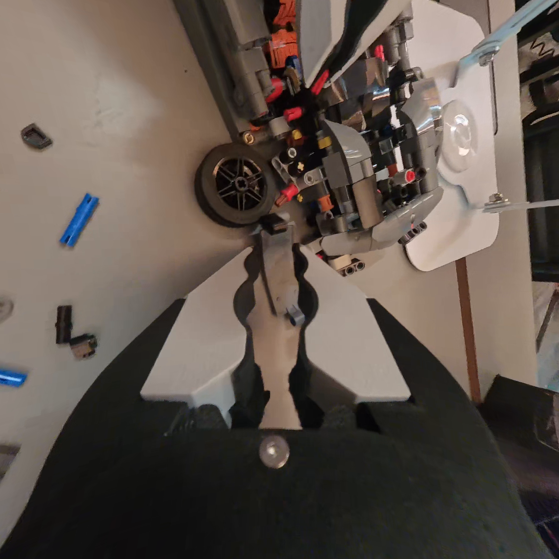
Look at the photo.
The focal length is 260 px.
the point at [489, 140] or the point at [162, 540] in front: the point at [162, 540]
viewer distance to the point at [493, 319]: 31 cm
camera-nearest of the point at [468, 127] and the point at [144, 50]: the point at [144, 50]
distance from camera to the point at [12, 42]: 10 cm
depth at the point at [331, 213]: 15 cm
